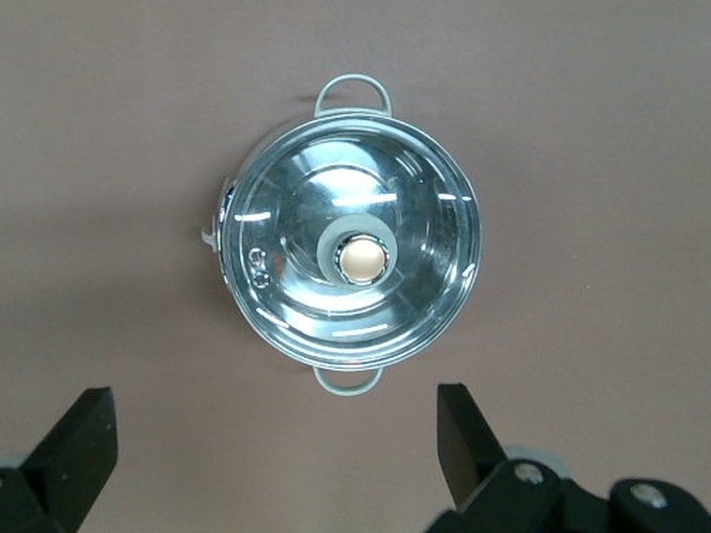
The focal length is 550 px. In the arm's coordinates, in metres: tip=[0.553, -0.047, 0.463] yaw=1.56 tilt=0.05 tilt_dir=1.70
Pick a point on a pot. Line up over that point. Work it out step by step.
Pot: pixel (345, 232)
Spot straight below the gripper: (277, 209)
Gap right in the picture: about 0.056 m
Gap up in the picture: about -0.003 m
Picture right, in the arm's axes = (cos(yaw), sin(yaw)) = (cos(1.56), sin(1.56)) = (0.011, 1.000)
Picture up, in the arm's axes = (-sin(yaw), cos(yaw)) = (-1.000, 0.011)
Move = gap right * picture right + gap up * picture up = 0.056 * (0.011, 1.000) + (-0.003) * (-1.000, 0.011) = (0.004, 0.056) m
Target = tip + move = (0.553, -0.047) + (0.004, 0.056) = (0.557, 0.009) m
Distance to move = sqrt(0.004^2 + 0.056^2) = 0.056 m
Already lined up (within 0.02 m)? 0.056 >= 0.02, so no
